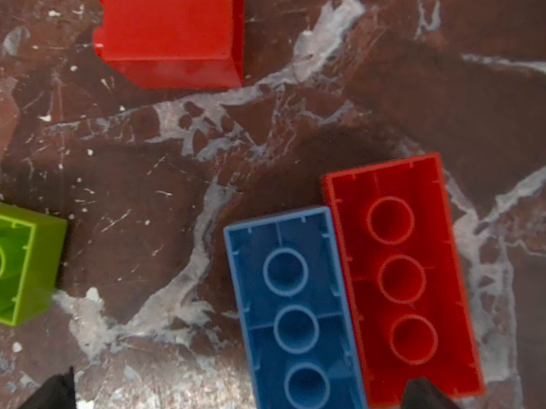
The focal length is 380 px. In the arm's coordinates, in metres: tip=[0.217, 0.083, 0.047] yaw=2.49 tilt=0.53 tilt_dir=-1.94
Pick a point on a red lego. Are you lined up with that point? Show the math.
Red lego: at (400, 276)
Spot straight below the gripper: (237, 365)
Gap right in the picture ≈ 0.047 m
Gap up in the picture ≈ 0.024 m
Picture right, in the arm's axes = (cos(yaw), sin(yaw)) = (cos(2.49), sin(2.49)) = (-0.795, 0.606)
Picture up, in the arm's axes = (-sin(yaw), cos(yaw)) = (-0.606, -0.795)
Move = gap right × picture right + gap up × picture up = 0.047 × (-0.795, 0.606) + 0.024 × (-0.606, -0.795) = (-0.052, 0.009) m
Goal = tip + move = (0.217, 0.083) + (-0.052, 0.009) = (0.165, 0.092) m
Distance to move = √((-0.052)² + 0.009²) = 0.053 m
Lined up (within 0.02 m)? 0.053 ≥ 0.02, so no
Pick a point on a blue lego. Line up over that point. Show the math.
Blue lego: at (297, 329)
Spot straight below the gripper: (237, 365)
Gap right in the picture ≈ 0.018 m
Gap up in the picture ≈ 0.008 m
Picture right, in the arm's axes = (cos(yaw), sin(yaw)) = (cos(2.49), sin(2.49)) = (-0.795, 0.606)
Picture up, in the arm's axes = (-sin(yaw), cos(yaw)) = (-0.606, -0.795)
Move = gap right × picture right + gap up × picture up = 0.018 × (-0.795, 0.606) + 0.008 × (-0.606, -0.795) = (-0.019, 0.005) m
Goal = tip + move = (0.217, 0.083) + (-0.019, 0.005) = (0.198, 0.088) m
Distance to move = √((-0.019)² + 0.005²) = 0.01965 m
Lined up already (within 0.02 m)? 0.01965 < 0.02, so yes
